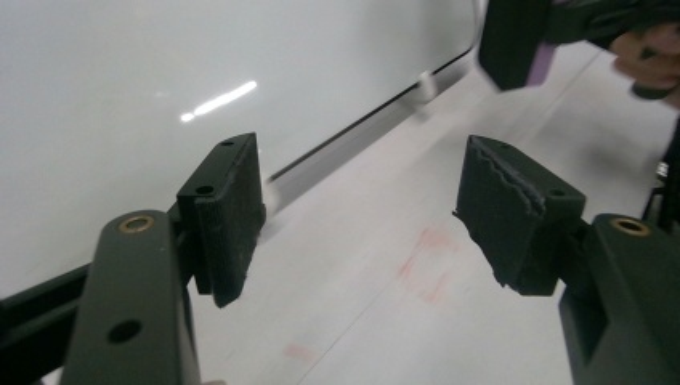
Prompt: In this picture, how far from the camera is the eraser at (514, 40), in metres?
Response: Maybe 0.209 m.

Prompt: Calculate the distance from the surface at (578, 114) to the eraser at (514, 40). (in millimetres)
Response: My estimate is 193 mm.

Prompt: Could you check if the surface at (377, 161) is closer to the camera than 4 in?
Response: nope

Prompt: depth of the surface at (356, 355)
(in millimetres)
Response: I'd say 178 mm.

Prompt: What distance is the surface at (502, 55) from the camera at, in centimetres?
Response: I'd estimate 21.9 cm.

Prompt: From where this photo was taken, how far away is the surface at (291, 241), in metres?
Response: The camera is 0.209 m from the surface at (291, 241).

